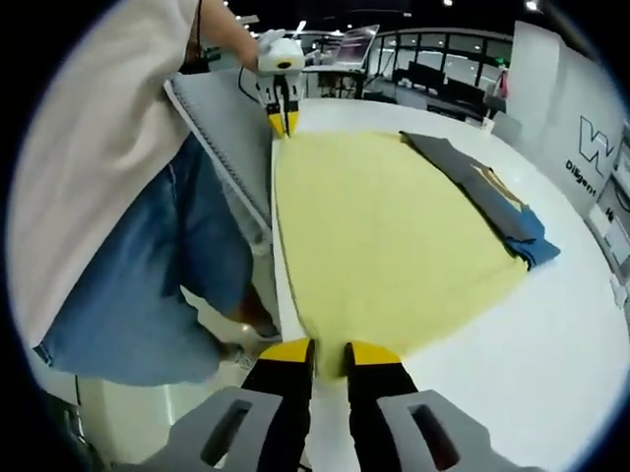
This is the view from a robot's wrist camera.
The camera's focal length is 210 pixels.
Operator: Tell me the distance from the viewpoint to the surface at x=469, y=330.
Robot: It's roughly 12.3 centimetres from the lens.
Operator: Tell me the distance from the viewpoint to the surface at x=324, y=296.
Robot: It's roughly 14.3 centimetres from the lens.
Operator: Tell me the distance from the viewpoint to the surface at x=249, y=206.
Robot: It's roughly 20.3 centimetres from the lens.
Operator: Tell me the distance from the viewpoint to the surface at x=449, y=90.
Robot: It's roughly 192.3 centimetres from the lens.
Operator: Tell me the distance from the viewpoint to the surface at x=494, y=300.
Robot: It's roughly 13.9 centimetres from the lens.
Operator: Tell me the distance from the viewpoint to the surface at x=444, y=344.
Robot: It's roughly 11.7 centimetres from the lens.
